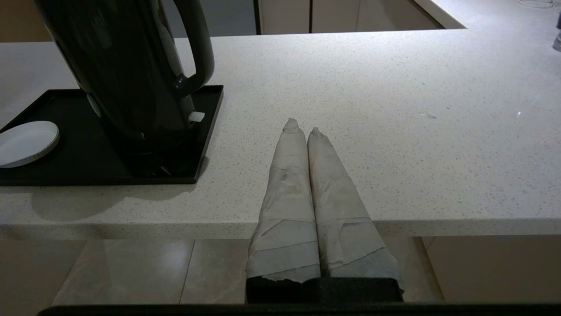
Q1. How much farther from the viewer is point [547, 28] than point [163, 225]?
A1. 14.2 inches

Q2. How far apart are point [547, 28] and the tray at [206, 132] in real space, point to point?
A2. 34.5 inches

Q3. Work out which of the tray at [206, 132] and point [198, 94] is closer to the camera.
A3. The tray at [206, 132]

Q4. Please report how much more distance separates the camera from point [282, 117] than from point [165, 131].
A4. 3.3 inches

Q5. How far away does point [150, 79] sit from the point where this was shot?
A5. 13.7 inches

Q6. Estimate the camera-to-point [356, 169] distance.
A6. 15.3 inches

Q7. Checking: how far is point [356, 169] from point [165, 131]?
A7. 10.8 inches

